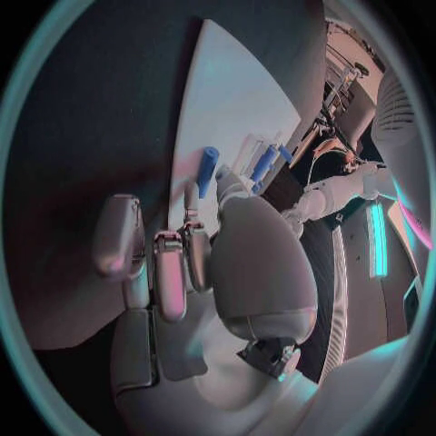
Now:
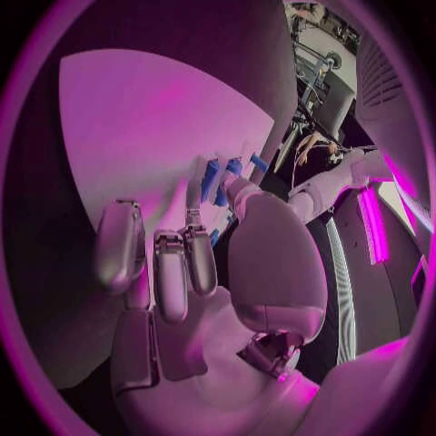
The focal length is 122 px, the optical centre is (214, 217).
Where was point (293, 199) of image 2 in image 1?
[308, 194]
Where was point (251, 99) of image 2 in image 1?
[289, 98]
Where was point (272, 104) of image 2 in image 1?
[302, 105]
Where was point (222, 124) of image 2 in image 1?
[268, 114]
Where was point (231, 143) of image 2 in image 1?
[269, 131]
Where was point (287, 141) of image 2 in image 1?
[305, 140]
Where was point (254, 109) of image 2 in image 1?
[289, 107]
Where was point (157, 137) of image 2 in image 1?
[233, 110]
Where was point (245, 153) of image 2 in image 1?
[277, 143]
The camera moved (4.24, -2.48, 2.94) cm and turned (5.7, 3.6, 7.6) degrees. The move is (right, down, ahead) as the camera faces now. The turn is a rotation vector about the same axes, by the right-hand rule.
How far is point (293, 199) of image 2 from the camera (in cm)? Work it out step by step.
Match in image 1: (308, 194)
Lens distortion: too large to triangulate
Depth ≈ 36.3 cm
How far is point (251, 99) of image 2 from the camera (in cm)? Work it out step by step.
Match in image 1: (289, 98)
Lens distortion: too large to triangulate
Depth ≈ 13.7 cm
